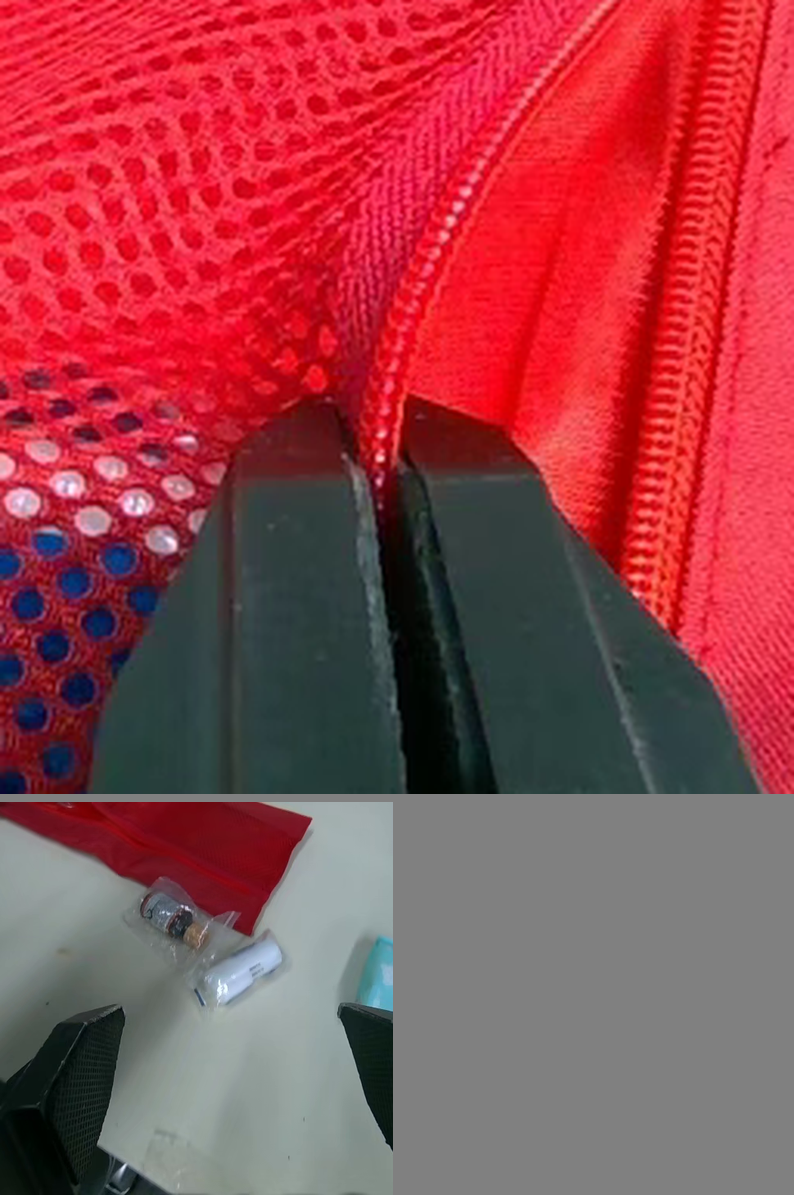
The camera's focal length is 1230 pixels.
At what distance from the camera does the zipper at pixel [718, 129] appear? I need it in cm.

12.3

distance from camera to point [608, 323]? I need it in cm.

11.3

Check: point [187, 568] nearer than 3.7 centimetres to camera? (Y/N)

N

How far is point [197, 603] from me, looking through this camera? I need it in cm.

6.7

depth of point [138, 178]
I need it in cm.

11.7

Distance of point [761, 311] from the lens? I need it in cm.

11.7

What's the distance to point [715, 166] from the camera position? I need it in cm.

12.1

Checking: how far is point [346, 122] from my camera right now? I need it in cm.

11.9

